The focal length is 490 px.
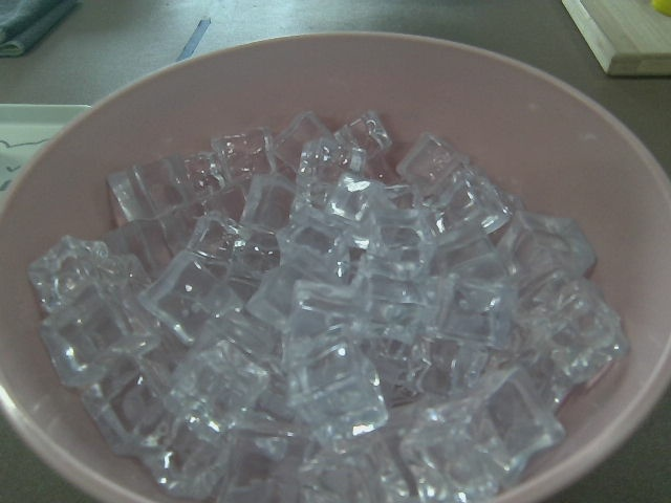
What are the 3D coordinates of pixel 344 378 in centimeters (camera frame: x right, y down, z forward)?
(0.2, 3.5, 13.5)

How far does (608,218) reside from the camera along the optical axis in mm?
163

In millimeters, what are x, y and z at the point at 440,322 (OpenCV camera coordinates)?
(33, 22, 155)

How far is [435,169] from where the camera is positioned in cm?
21.0

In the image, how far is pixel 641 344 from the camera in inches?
5.06

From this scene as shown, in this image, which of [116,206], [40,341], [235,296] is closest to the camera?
[40,341]

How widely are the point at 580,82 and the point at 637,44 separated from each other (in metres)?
0.05

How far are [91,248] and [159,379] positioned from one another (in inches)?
1.93

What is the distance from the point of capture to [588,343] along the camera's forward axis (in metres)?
0.14

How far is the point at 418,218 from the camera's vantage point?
0.18 metres

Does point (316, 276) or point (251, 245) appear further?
point (251, 245)

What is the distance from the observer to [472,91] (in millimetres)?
202

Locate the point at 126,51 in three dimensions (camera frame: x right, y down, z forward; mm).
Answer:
(-186, -180, 431)

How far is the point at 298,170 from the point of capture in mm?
220

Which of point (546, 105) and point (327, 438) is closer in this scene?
point (327, 438)

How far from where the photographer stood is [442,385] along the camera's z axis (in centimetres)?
14.9

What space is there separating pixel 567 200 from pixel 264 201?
120mm

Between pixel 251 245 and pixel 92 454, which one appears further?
pixel 251 245

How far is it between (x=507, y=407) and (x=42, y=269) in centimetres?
14.1

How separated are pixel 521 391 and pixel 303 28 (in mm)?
407

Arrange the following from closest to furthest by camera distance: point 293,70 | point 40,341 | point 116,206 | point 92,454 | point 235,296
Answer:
1. point 92,454
2. point 40,341
3. point 235,296
4. point 116,206
5. point 293,70

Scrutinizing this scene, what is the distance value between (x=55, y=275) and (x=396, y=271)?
0.354 feet

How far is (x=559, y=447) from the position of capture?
4.78 inches
